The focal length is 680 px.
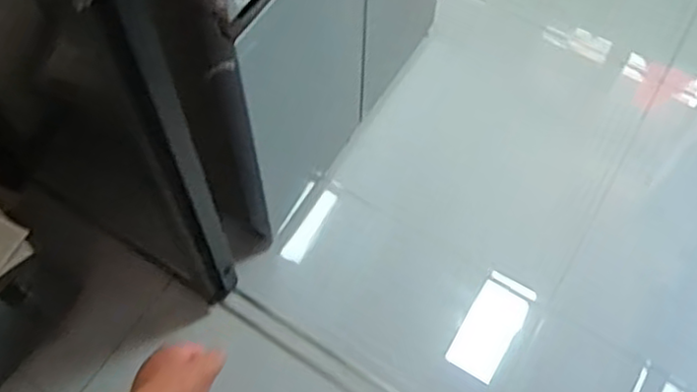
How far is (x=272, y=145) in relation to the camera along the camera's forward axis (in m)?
1.77

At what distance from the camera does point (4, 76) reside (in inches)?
59.21

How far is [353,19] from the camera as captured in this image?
1616 millimetres

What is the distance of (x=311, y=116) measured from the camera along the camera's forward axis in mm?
1763

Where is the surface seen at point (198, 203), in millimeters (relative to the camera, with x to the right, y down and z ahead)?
(-271, 12, 1228)

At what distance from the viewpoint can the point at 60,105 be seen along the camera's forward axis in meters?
1.64

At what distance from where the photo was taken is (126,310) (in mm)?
1697

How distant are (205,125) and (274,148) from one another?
0.62 meters

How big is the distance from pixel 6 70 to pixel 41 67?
0.07m

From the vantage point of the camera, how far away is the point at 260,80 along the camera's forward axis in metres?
1.66

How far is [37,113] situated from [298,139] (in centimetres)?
63.7

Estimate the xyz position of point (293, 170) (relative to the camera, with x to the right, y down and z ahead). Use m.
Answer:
(-0.149, -0.070, 1.835)

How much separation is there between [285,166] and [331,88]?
25.2 centimetres

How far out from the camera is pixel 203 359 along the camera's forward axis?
705 millimetres

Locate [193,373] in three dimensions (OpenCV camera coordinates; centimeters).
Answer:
(-15.3, 17.3, 67.9)

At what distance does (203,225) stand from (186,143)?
0.26m

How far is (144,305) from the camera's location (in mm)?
1711
